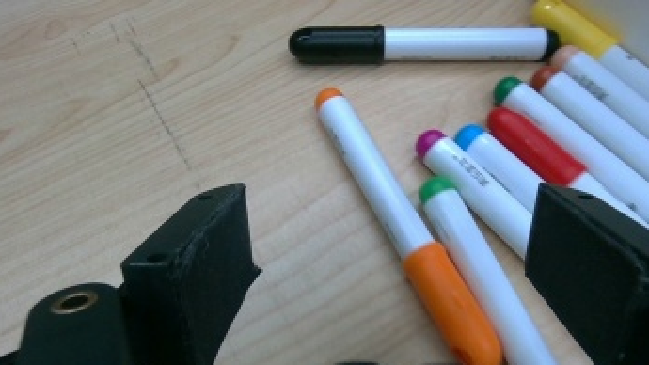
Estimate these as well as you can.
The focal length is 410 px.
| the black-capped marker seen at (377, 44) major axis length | 13.3 centimetres |
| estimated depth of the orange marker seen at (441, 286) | 14.5 centimetres |
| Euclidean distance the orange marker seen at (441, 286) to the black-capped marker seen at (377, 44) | 12.5 centimetres |
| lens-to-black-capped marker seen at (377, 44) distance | 19.9 centimetres |
